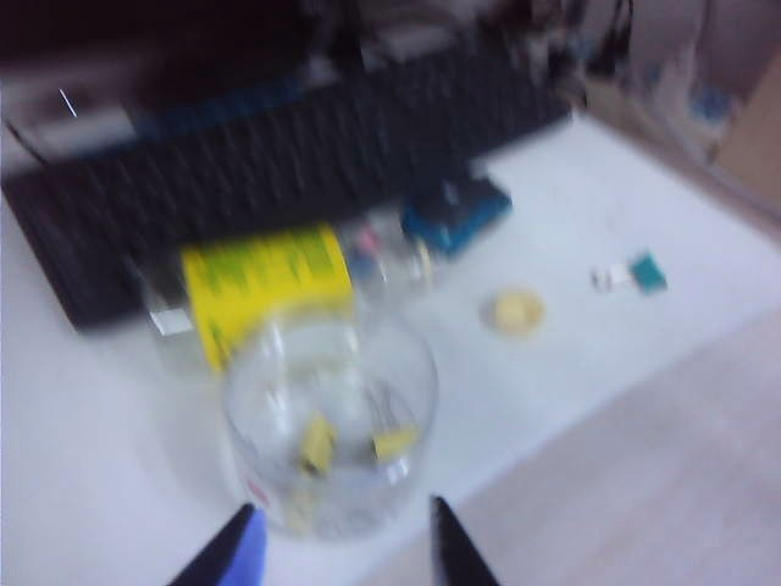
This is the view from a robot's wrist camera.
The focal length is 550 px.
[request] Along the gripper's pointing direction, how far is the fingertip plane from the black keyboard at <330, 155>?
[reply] 13.8in in the pointing direction.
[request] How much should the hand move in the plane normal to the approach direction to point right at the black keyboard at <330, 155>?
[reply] It's 1.9in left and 1.2in down.
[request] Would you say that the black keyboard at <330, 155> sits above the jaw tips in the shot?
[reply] Yes.
